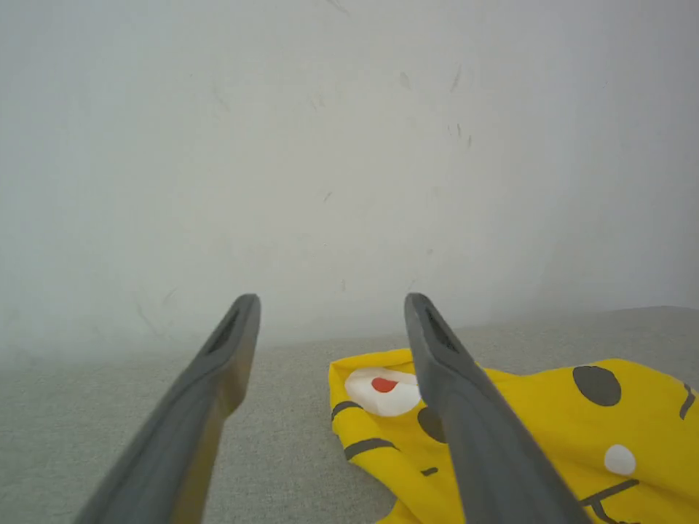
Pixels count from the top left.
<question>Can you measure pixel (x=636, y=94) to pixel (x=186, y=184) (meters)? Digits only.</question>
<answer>0.609</answer>
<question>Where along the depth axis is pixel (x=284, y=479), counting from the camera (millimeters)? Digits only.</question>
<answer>230</answer>
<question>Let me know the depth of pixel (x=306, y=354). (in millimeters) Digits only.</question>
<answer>360</answer>
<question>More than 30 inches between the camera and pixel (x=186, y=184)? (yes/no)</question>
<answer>no</answer>
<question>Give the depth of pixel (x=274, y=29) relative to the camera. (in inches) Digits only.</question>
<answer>14.1</answer>
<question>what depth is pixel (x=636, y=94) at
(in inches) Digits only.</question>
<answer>19.2</answer>
